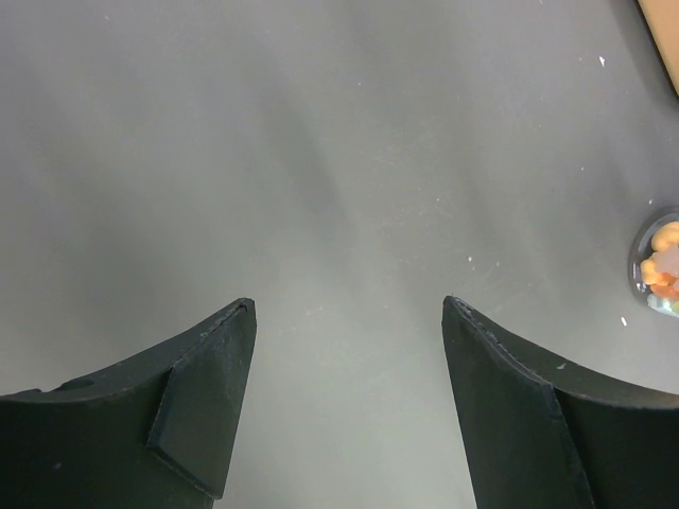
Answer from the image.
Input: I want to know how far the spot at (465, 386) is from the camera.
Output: 12.0 cm
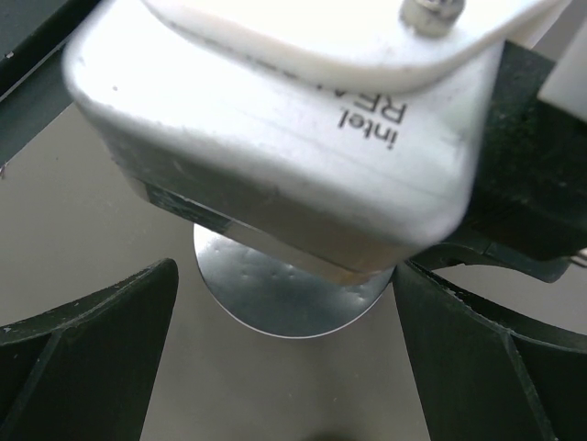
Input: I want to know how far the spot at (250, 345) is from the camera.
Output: 20.4 cm
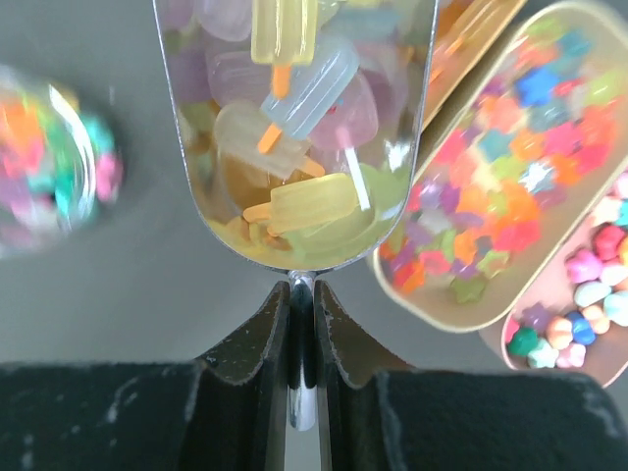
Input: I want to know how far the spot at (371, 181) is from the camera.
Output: 10.3 cm
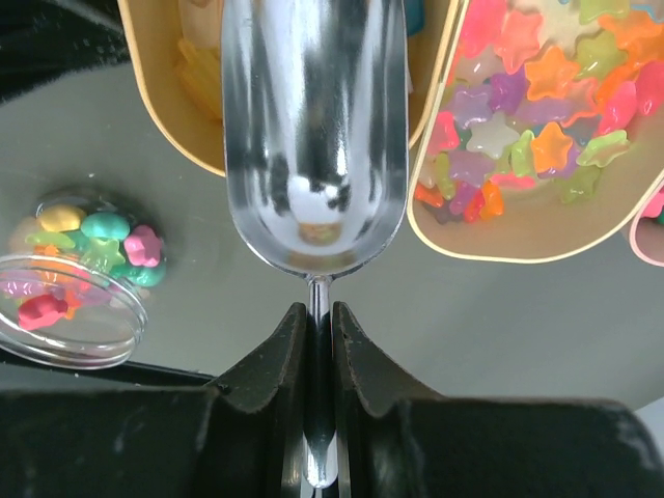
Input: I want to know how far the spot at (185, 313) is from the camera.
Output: 30.5 cm
